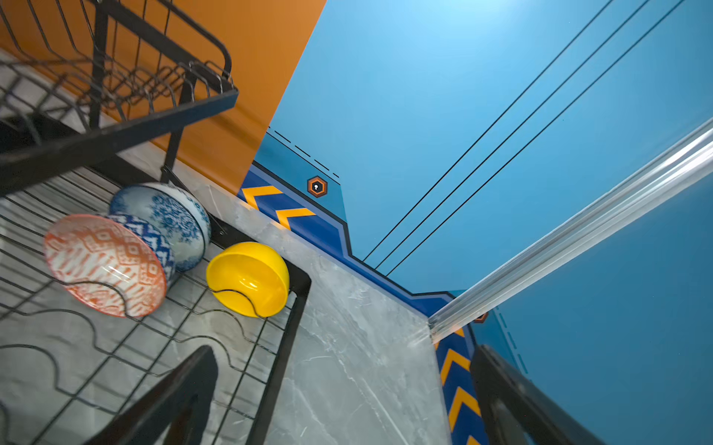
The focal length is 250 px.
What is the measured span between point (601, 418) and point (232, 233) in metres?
0.589

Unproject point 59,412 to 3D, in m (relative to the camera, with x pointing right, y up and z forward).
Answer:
(-0.251, -0.162, 0.218)

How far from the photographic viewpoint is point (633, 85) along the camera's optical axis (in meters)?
0.377

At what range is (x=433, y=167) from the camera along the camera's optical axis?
47.5cm

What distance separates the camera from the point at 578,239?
47.7 centimetres

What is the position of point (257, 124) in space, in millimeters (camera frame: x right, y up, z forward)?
(-170, 161, 472)

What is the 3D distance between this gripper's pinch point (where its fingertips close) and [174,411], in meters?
0.053

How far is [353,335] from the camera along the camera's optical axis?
47.1cm

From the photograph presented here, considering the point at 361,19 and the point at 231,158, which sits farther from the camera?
the point at 231,158

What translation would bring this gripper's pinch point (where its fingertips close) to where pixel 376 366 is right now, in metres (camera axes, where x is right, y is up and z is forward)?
(0.053, -0.207, 0.360)

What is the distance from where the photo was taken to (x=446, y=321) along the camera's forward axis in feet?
2.114

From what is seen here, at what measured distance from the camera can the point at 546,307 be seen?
1.594ft

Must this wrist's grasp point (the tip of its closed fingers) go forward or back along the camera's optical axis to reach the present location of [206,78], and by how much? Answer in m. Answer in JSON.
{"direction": "forward", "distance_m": 0.171}

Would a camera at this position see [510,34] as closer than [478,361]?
No

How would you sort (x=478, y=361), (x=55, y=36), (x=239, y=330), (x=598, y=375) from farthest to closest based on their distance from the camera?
(x=55, y=36) → (x=598, y=375) → (x=239, y=330) → (x=478, y=361)

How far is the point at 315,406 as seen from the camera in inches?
13.78

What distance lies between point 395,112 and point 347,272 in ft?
1.096

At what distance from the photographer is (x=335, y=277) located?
543 millimetres

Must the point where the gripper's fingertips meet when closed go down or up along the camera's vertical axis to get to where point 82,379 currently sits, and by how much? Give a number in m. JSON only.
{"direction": "down", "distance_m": 0.099}

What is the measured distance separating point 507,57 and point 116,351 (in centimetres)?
61.6

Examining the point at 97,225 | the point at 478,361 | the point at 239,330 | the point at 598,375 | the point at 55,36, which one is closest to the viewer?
the point at 478,361

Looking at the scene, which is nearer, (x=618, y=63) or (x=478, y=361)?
(x=478, y=361)

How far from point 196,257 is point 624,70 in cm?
66.5

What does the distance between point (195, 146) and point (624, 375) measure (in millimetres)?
798

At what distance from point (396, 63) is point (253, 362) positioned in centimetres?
46.3

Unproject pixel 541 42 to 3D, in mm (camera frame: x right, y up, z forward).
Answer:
(283, 235, 363)

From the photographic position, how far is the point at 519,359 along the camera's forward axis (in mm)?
478
